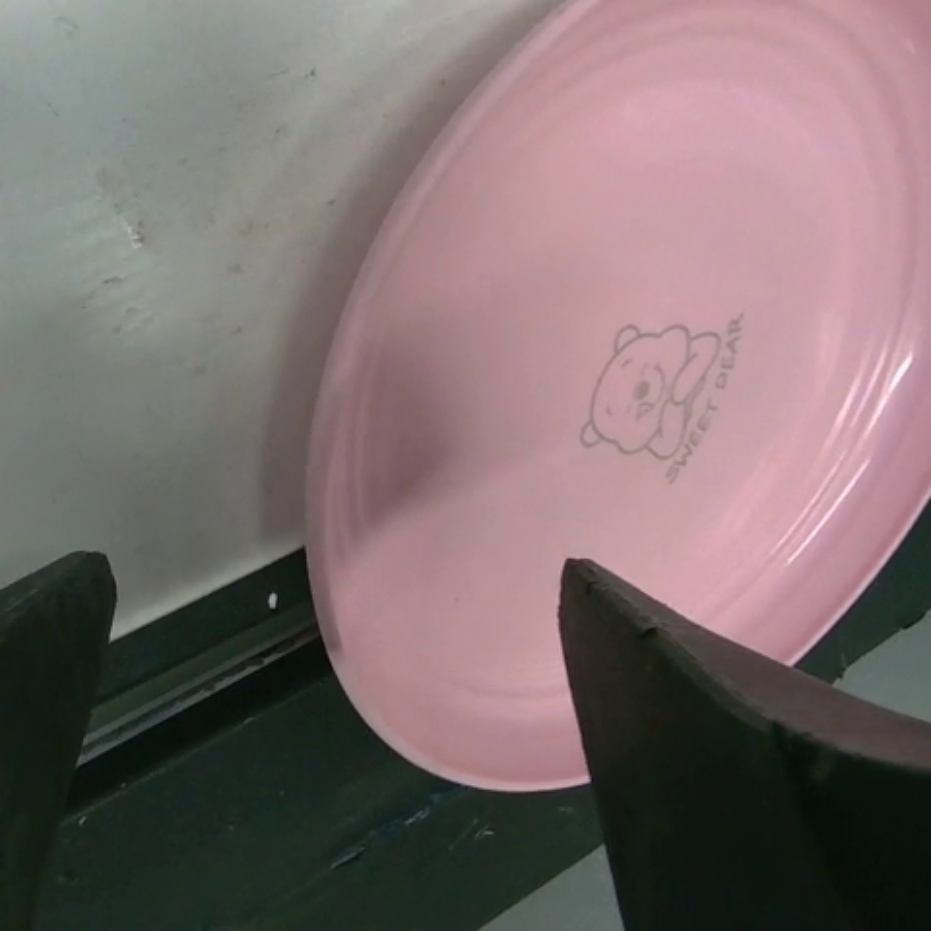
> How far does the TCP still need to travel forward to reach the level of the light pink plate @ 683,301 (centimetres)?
Measured along the approach axis, the fingertips are short of the light pink plate @ 683,301 by 7.5 cm.
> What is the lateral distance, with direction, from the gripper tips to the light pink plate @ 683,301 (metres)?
The left/right displacement of the light pink plate @ 683,301 relative to the tool tip is 0.079 m to the right.
